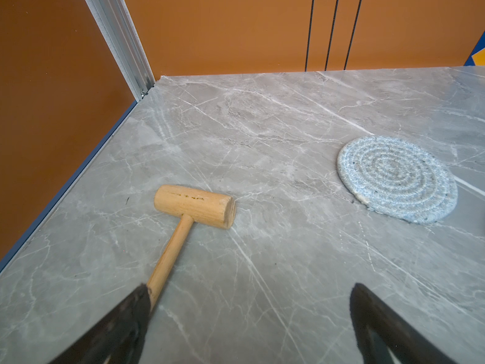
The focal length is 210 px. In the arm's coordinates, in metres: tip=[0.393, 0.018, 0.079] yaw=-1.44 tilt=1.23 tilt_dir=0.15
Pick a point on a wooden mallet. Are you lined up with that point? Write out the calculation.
Wooden mallet: pixel (192, 207)
Spot straight below the gripper: (257, 326)
Error right in the picture ≈ -0.054 m
Error up in the picture ≈ 0.079 m
Picture right, in the arm's axes = (cos(yaw), sin(yaw)) = (cos(-1.44), sin(-1.44)) = (0.130, -0.991)
Picture up, in the arm's axes = (-sin(yaw), cos(yaw)) = (0.991, 0.130)
Move = error right * picture right + error up * picture up = -0.054 * (0.130, -0.991) + 0.079 * (0.991, 0.130) = (0.071, 0.064) m
Goal = tip + move = (0.393, 0.018) + (0.071, 0.064) = (0.464, 0.082) m
Length of the move = sqrt(0.071^2 + 0.064^2) = 0.096 m
Lined up (within 0.02 m)? 0.096 >= 0.02, so no
